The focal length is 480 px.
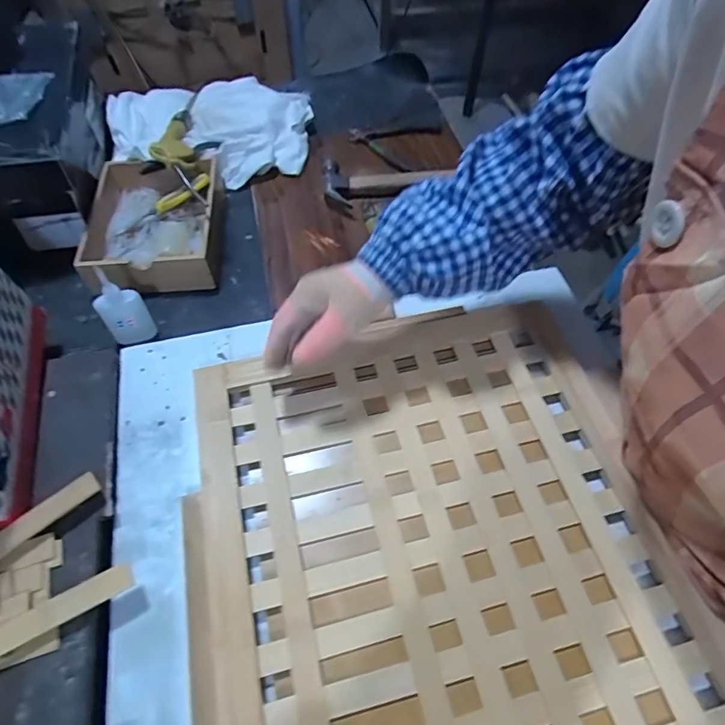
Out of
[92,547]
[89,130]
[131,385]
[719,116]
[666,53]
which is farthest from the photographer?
[89,130]

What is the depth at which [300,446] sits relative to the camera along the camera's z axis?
1.544 feet

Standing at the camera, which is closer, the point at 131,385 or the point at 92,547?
the point at 92,547

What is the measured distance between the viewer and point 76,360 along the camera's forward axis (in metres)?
0.518

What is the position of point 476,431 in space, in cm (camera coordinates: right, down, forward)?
(11.2, 6.8, 47.8)

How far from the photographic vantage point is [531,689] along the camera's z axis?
0.363 meters

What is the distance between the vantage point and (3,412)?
41.7cm

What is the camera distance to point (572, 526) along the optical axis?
0.428m

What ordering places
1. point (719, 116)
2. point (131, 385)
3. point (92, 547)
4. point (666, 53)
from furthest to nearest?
point (131, 385) → point (92, 547) → point (666, 53) → point (719, 116)

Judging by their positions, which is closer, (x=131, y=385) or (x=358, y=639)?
(x=358, y=639)

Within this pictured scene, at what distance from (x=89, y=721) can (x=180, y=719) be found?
0.063 metres

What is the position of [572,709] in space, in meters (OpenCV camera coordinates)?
(0.155, 0.256, 0.357)

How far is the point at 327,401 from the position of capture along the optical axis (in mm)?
498

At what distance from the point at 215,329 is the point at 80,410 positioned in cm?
16.2

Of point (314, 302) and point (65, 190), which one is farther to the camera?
point (65, 190)

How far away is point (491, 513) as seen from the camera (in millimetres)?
435

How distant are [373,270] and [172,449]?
26.9cm

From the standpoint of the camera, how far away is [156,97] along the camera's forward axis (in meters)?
0.818

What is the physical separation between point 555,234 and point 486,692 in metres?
0.369

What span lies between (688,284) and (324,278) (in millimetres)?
271

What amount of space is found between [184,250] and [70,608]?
1.357 ft

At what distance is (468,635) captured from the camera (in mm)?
382

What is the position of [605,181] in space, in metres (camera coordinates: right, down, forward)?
(0.180, -0.134, 0.359)
